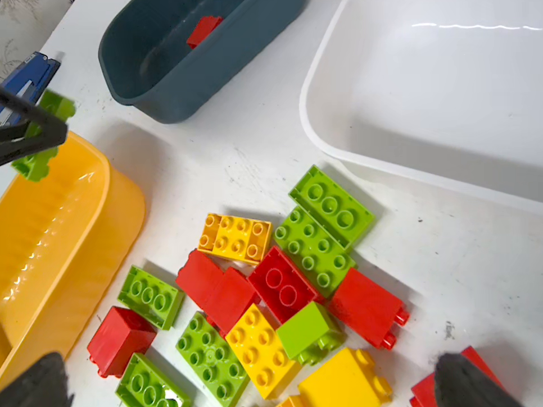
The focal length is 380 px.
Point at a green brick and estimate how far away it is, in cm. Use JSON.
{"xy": [204, 350], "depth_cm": 29.0}
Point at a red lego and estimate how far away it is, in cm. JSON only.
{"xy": [366, 307], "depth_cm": 24.1}
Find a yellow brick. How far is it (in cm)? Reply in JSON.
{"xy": [253, 340], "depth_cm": 26.3}
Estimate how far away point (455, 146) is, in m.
0.267
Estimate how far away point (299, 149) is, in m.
0.333
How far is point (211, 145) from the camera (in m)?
0.388
